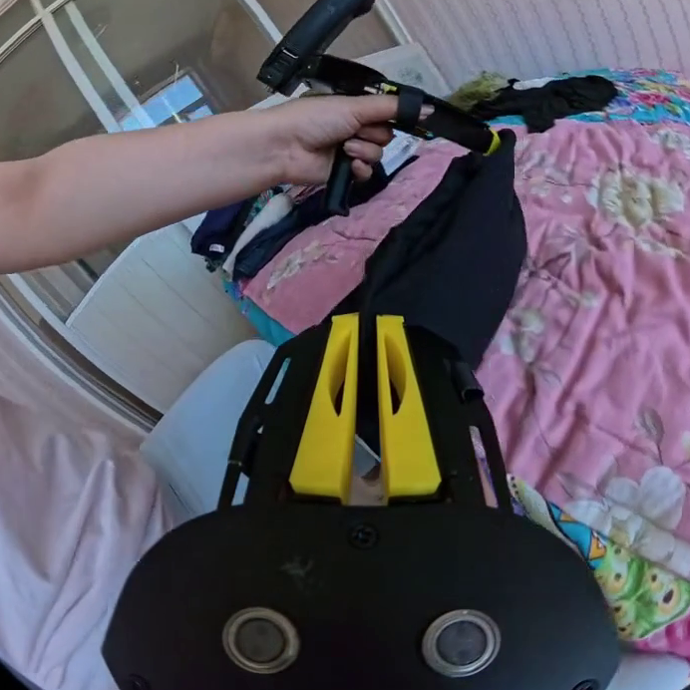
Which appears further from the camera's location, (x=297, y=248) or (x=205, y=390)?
(x=297, y=248)

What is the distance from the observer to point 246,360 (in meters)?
0.708

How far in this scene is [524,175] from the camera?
56.1cm

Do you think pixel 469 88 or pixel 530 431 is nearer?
pixel 530 431

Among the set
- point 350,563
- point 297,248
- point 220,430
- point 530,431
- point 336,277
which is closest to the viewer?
point 350,563

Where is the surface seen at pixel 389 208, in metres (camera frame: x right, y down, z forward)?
(0.136, -0.419, 0.797)

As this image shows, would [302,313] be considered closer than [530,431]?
No

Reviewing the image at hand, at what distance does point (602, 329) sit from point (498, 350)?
148 mm

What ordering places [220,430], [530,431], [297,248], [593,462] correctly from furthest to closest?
[297,248]
[220,430]
[530,431]
[593,462]

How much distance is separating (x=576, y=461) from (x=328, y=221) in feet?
3.373

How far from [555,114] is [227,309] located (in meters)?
2.127

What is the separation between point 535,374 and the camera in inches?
12.00

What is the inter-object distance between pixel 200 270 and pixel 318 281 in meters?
1.324

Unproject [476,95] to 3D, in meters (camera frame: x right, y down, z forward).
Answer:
(0.801, -1.514, 1.166)

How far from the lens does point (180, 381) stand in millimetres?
1853

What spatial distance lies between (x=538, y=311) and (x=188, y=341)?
6.555 ft

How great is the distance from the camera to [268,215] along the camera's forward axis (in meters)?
1.102

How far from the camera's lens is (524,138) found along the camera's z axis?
2.185ft

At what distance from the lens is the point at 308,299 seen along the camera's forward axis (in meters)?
0.728

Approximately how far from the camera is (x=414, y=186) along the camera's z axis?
82.4cm

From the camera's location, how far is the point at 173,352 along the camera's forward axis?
1771mm

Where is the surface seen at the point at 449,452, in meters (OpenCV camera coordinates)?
(0.026, 0.028, 0.067)

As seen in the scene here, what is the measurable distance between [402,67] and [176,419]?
9.568 feet
